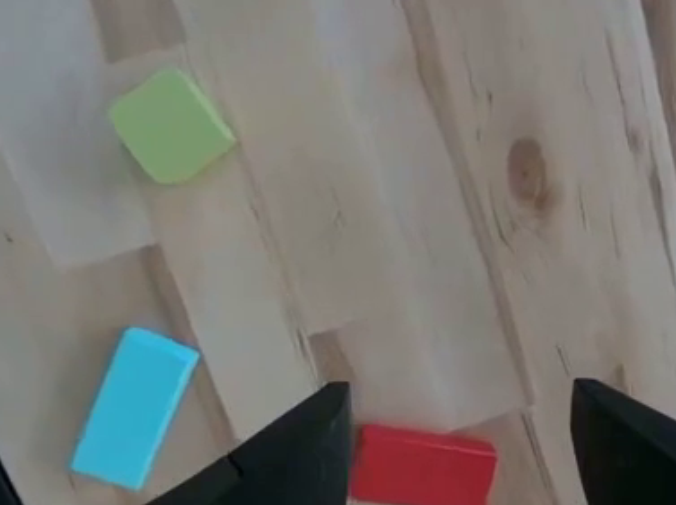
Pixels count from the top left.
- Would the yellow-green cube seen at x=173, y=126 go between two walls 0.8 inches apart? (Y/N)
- N.
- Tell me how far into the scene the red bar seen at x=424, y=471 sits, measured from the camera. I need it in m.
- 0.253 metres.
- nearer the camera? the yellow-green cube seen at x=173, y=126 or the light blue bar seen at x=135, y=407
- The yellow-green cube.
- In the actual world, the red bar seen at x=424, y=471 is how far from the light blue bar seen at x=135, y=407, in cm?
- 12.2 centimetres.
